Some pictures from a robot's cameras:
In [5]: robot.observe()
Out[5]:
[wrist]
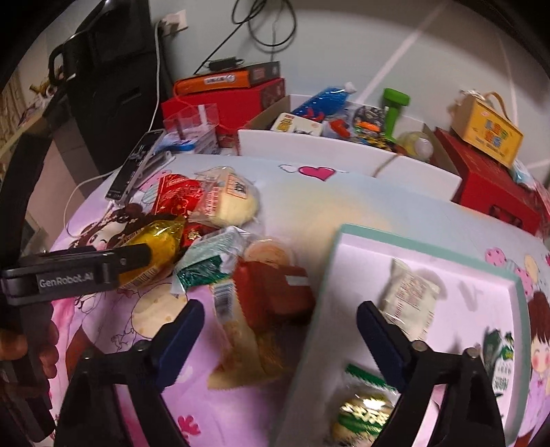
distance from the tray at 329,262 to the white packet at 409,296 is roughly 3.2 inches
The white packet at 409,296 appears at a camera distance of 6.1 inches.
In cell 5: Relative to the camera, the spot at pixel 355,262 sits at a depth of 7.9 inches.
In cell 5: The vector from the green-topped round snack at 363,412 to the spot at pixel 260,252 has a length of 6.0 inches.
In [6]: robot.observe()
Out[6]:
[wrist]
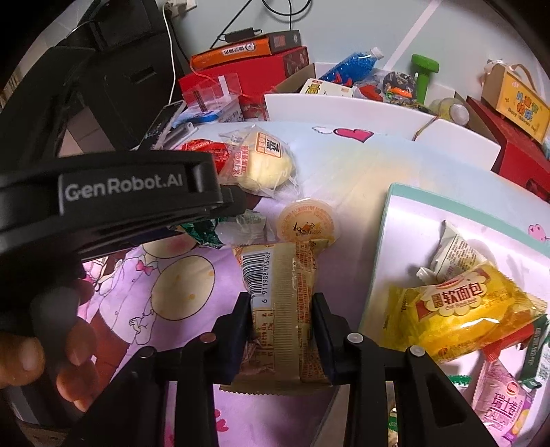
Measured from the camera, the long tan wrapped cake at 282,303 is 4.0 inches away.
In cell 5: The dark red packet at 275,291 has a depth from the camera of 5.4 inches.
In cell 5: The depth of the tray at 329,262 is 7.0 inches.
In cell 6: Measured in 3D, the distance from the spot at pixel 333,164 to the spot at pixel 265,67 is 12.4 inches.
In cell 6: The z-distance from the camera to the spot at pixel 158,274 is 7.0 inches.
